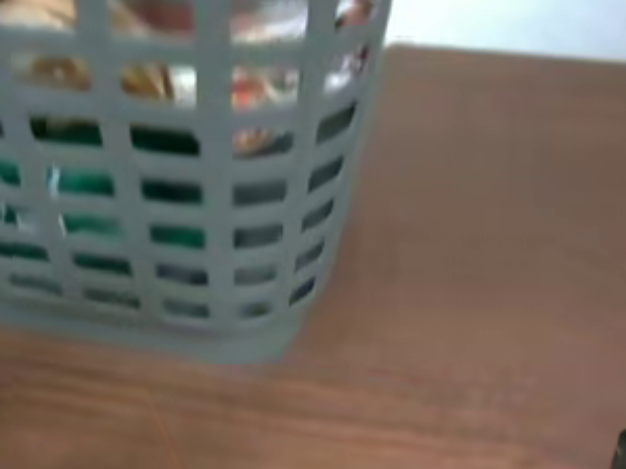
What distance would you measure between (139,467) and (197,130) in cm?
15.7

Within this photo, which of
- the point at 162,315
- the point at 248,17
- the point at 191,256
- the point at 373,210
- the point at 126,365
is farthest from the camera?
the point at 373,210

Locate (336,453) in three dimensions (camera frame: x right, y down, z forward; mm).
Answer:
(10, 96, 303)

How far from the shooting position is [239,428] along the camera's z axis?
31.0 cm

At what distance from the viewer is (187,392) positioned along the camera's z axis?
1.057ft

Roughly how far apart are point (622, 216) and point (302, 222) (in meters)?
0.26

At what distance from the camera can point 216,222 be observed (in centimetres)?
25.0

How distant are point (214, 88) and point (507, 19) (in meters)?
0.47

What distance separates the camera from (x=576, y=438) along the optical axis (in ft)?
1.04

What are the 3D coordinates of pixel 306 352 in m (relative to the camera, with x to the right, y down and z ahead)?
(-0.004, 0.059, 0.345)

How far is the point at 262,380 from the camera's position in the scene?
1.087 ft

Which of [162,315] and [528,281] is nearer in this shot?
[162,315]

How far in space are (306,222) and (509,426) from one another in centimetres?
13.4

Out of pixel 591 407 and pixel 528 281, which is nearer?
pixel 591 407

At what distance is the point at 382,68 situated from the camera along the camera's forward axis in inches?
23.01

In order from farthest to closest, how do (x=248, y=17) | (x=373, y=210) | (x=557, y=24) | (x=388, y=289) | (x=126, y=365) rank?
(x=557, y=24) > (x=373, y=210) > (x=388, y=289) > (x=126, y=365) > (x=248, y=17)

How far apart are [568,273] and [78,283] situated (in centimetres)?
27.0

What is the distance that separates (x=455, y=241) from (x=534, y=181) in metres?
0.09

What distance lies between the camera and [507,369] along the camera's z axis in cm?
34.5

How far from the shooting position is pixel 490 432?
12.47 inches

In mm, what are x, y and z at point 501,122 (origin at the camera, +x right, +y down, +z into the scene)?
(143, -86, 526)

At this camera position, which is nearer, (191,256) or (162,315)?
(191,256)

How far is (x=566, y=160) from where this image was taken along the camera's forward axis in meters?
0.49
